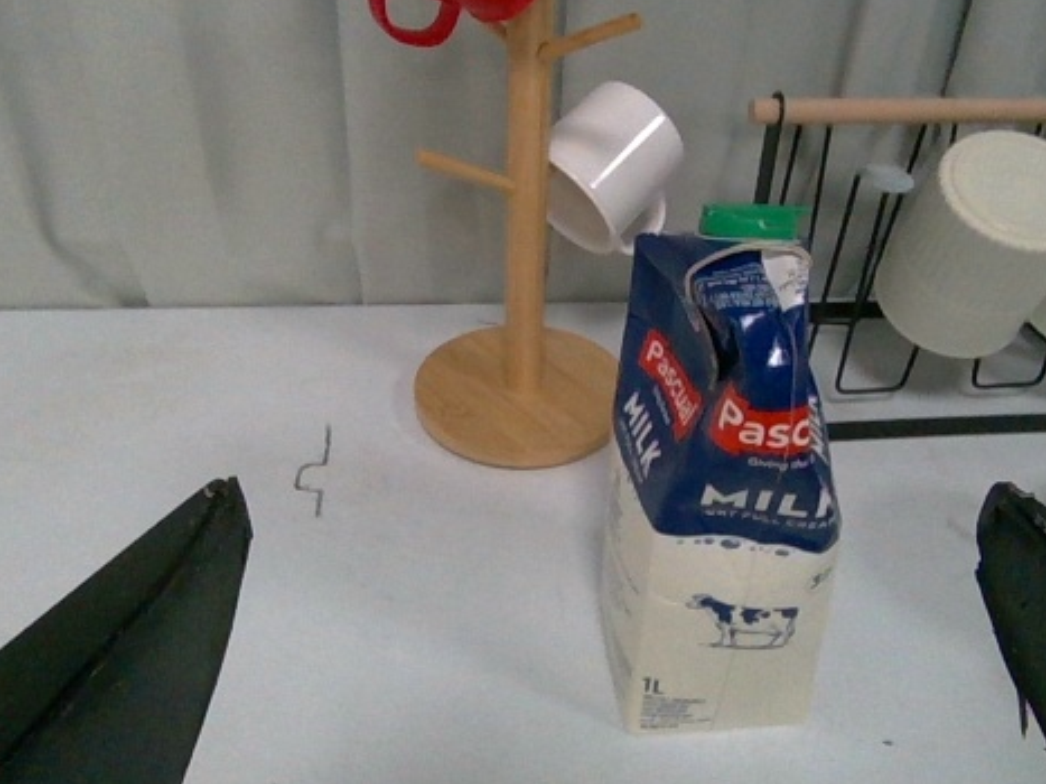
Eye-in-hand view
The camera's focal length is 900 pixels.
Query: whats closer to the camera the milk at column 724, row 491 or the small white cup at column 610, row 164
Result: the milk
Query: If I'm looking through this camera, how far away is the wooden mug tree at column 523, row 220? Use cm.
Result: ~45.1 cm
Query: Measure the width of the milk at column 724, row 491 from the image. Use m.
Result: ~0.079 m
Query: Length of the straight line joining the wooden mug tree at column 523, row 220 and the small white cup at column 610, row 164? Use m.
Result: ~0.052 m
